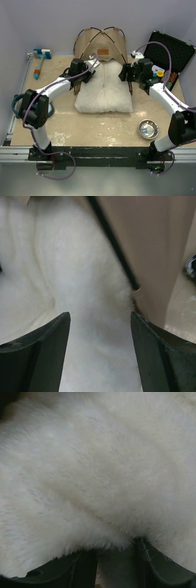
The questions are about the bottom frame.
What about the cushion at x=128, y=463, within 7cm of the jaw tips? yes
